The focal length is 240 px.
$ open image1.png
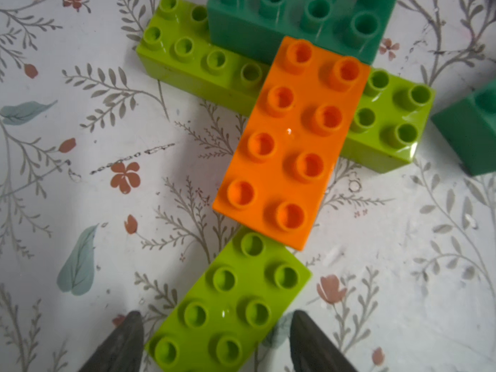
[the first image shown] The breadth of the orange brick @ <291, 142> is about 3.2 cm.
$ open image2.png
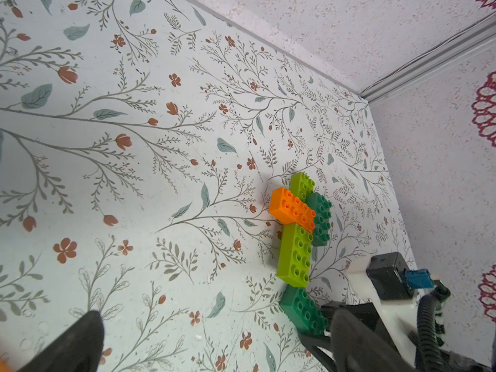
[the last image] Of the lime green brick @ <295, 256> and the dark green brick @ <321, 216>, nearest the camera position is the lime green brick.
